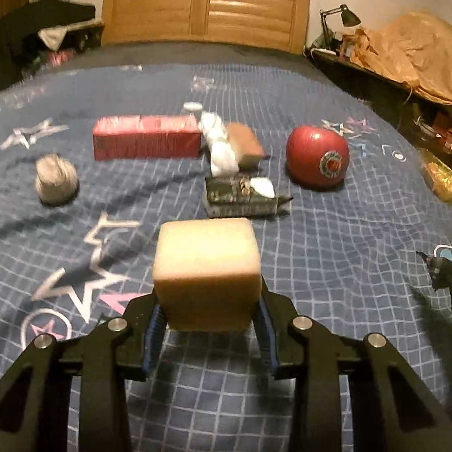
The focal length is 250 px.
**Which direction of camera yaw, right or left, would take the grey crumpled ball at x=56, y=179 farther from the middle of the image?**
Right

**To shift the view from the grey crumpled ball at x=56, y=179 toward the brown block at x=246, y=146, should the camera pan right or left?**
Right

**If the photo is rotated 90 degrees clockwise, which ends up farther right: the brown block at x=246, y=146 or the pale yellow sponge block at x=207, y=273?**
The brown block

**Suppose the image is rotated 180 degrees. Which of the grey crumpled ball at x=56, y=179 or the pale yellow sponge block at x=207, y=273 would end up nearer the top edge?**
The pale yellow sponge block

